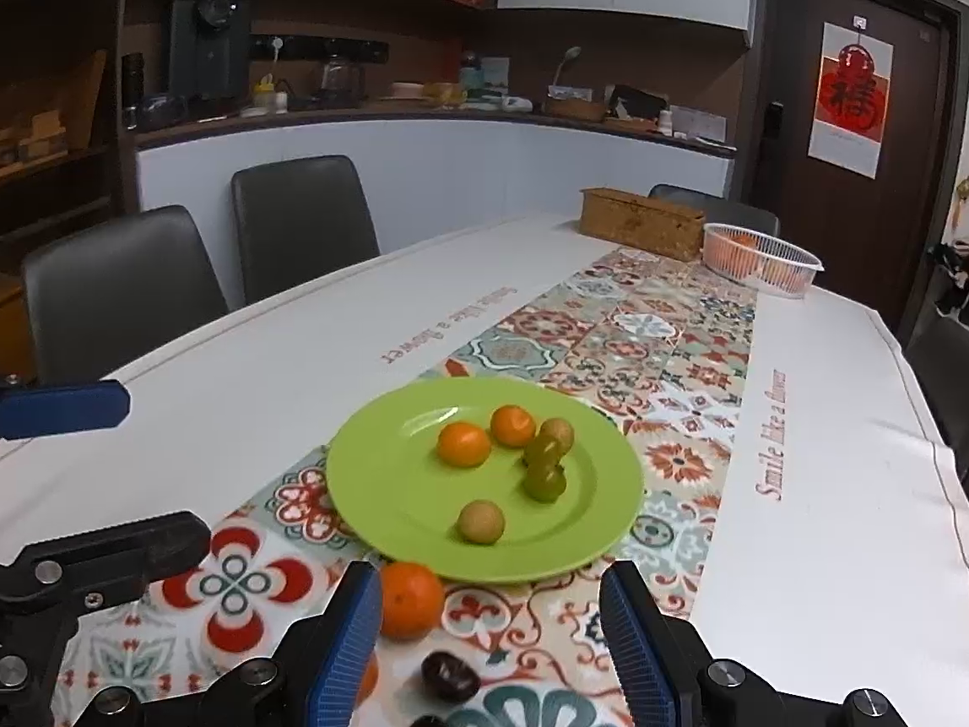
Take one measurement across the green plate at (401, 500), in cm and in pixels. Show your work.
Physical span ≈ 21.1 cm
Edge pixels: (327, 480), (642, 480)
Span in pixels = 642 − 327 = 315 px
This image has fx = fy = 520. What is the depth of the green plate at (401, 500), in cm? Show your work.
Depth = focal length × physical span ÷ span in pixels = 520 × 21.1 ÷ 315 = 34.8 cm
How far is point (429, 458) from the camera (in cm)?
37.7
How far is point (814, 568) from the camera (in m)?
0.310
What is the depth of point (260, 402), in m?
0.432
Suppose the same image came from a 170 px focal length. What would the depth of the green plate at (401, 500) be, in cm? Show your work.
Depth = focal length × physical span ÷ span in pixels = 170 × 21.1 ÷ 315 = 11.4 cm
